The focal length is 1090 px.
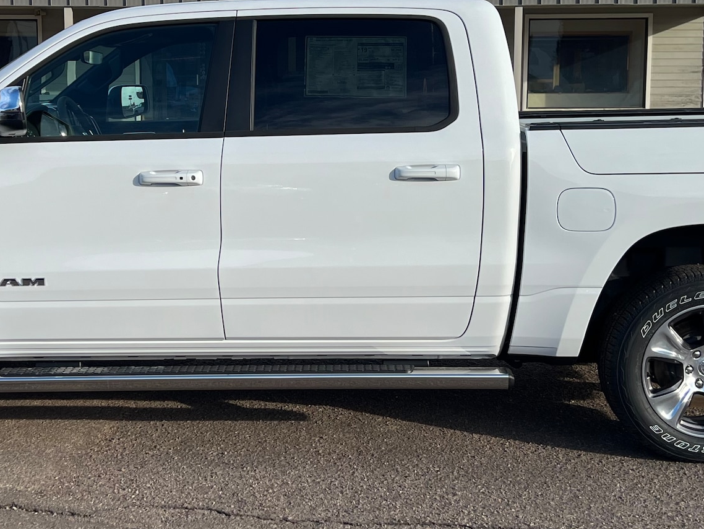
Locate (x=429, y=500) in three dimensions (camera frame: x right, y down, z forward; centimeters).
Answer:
(29, 87, 412)

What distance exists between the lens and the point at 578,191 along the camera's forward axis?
438cm

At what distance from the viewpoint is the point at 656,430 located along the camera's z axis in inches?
176

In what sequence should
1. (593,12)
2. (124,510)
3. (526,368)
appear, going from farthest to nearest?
(593,12), (526,368), (124,510)

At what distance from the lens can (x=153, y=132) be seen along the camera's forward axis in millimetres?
4467

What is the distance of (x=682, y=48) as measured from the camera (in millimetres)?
25302

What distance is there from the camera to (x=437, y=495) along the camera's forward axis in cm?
417

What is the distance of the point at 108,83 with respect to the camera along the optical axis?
4.52m

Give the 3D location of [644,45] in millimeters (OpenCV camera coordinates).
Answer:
(6712, -5033, 25103)

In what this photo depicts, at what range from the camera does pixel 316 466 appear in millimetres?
4466

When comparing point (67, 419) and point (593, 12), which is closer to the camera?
point (67, 419)

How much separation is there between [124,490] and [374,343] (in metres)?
1.16

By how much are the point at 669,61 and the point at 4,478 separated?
23473 mm

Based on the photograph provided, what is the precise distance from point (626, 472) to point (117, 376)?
2.07m

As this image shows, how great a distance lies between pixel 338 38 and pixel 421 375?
143 cm

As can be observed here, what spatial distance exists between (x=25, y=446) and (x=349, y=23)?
2270 mm

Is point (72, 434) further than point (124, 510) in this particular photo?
Yes

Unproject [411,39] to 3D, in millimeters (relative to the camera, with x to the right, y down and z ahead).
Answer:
(247, -943, 4547)

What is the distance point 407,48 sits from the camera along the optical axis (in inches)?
179

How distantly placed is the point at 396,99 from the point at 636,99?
22.0 m

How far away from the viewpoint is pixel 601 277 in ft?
14.6

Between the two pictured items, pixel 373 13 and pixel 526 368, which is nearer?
pixel 373 13

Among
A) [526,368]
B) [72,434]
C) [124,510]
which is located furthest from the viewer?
[526,368]
